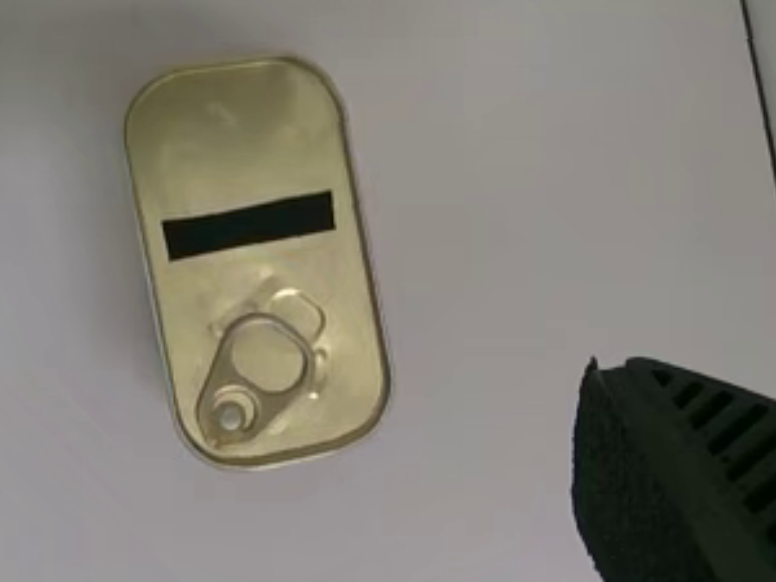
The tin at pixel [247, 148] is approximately 6 cm in width.
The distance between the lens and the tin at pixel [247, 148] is 25 cm.
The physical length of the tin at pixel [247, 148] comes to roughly 10 cm.
